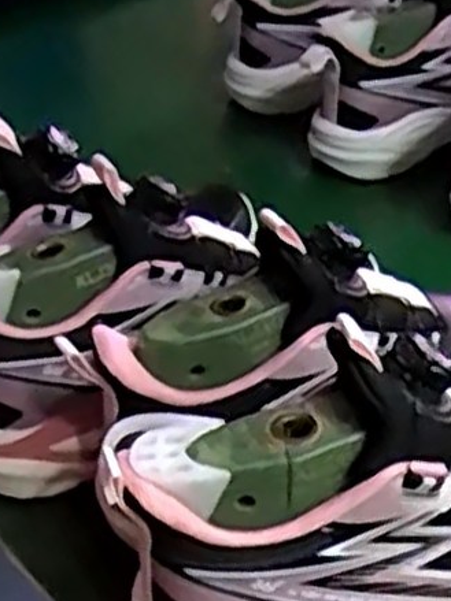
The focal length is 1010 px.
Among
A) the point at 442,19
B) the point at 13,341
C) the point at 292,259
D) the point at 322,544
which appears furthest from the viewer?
the point at 442,19

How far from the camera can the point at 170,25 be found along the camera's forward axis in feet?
4.17

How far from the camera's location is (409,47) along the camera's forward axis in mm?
708

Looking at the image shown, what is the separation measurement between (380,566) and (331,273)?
126mm

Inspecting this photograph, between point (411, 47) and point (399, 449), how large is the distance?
41.3cm

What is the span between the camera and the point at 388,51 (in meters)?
0.70

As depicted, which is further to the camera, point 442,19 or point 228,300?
point 442,19

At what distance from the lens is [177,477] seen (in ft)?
1.20

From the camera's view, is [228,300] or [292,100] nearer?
[228,300]

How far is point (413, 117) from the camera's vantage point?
0.73m

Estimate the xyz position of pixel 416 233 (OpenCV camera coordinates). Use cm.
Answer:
(13.3, -4.7, 70.2)

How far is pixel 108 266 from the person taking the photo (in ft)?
1.62

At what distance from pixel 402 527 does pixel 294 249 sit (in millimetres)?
126

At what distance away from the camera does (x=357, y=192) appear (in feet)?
2.44

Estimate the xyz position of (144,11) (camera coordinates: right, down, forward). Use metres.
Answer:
(-0.098, -0.352, 1.236)

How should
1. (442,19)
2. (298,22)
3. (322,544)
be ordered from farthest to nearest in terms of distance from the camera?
(298,22) → (442,19) → (322,544)

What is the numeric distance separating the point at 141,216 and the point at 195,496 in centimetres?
17.2

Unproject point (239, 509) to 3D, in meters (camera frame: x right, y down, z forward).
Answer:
(0.005, 0.077, 0.374)

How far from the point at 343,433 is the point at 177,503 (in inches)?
2.60

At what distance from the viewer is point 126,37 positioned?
1.23 metres

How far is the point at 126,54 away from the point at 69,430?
2.774 feet

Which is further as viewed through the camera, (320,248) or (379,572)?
(320,248)

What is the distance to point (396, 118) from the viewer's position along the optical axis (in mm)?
725
